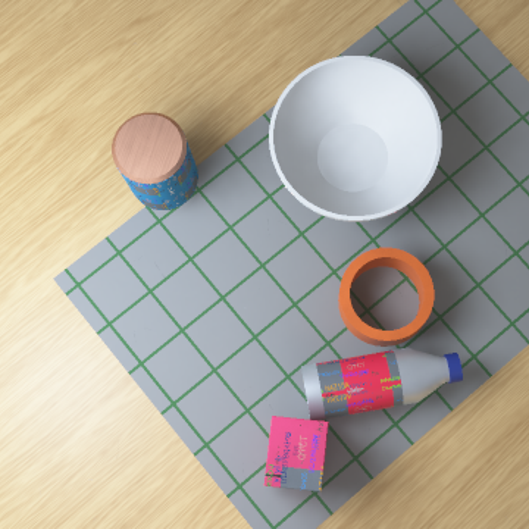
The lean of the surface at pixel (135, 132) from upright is 90 deg.
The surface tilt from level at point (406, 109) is 56 deg.
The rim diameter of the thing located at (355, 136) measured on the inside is 17 centimeters.
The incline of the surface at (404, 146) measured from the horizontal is 45 deg.
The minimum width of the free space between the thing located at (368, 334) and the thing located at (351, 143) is 3 centimeters.
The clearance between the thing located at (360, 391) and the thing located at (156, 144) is 22 centimeters.
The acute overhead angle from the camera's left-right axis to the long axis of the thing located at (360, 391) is 9 deg.
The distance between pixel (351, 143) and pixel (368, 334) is 22 centimeters.
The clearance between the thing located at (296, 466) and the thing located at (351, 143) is 20 centimeters.
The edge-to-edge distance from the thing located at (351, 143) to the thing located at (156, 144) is 8 centimeters.
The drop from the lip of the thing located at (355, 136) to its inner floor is 7 centimeters.
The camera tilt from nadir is 12 deg.
